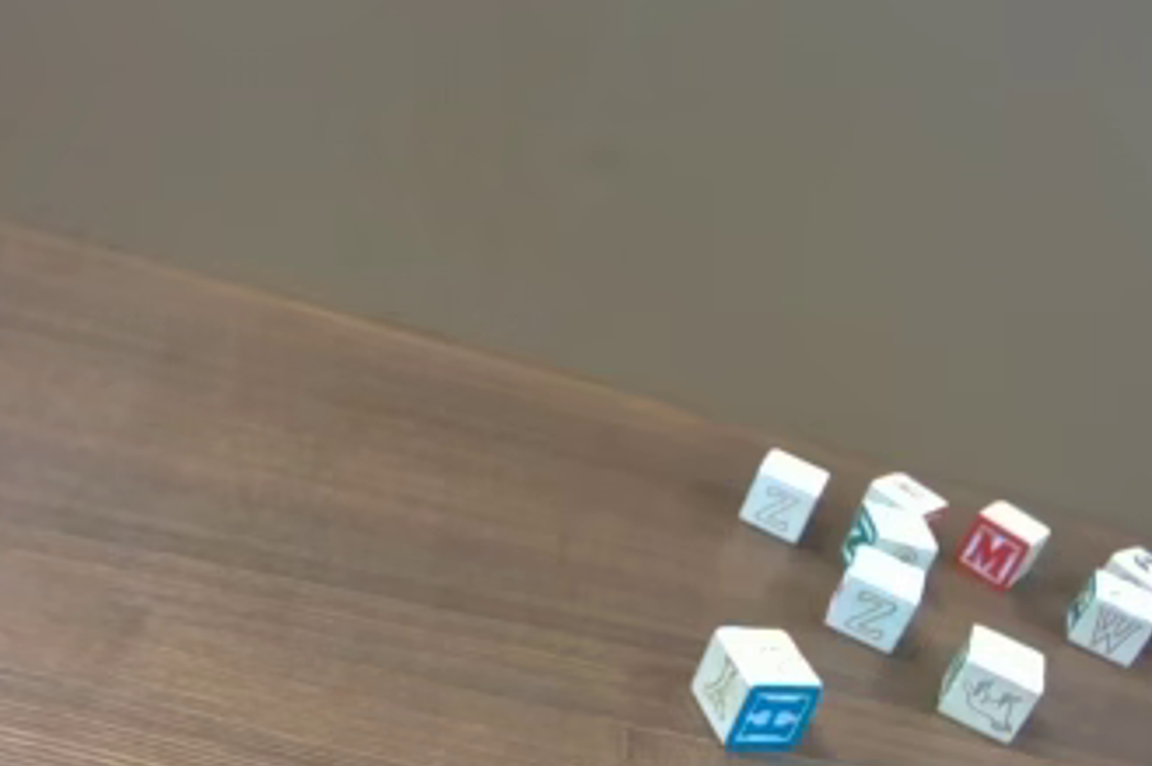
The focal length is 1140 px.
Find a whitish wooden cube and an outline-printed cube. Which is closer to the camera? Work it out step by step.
Whitish wooden cube: pixel (754, 687), depth ≈ 38.3 cm
Outline-printed cube: pixel (880, 592), depth ≈ 46.8 cm
Compare the depths: 38.3 < 46.8
Closer to the camera: whitish wooden cube
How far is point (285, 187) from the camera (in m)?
0.58
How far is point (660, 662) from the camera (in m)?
0.42
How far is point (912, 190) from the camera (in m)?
0.58
